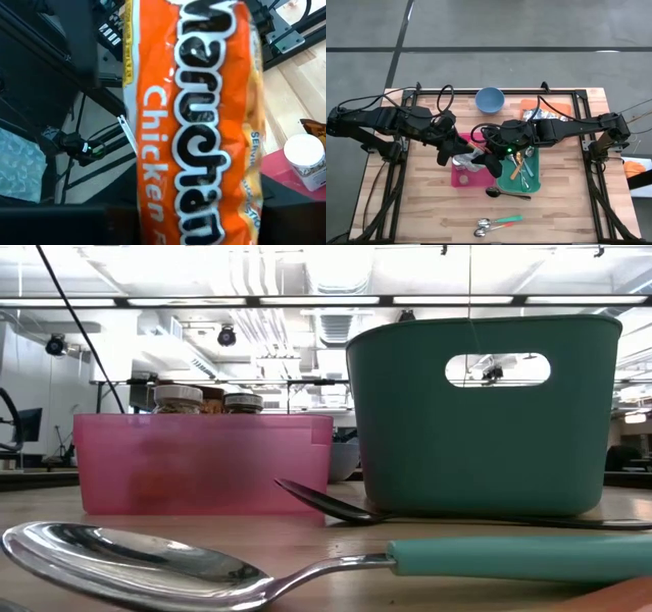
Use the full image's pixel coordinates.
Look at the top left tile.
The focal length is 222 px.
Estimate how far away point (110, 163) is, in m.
2.091
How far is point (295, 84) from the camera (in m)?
0.454
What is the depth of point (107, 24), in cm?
156.6
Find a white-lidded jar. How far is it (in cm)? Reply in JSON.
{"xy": [307, 162], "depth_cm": 27.3}
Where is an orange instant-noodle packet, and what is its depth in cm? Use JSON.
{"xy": [199, 116], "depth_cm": 5.5}
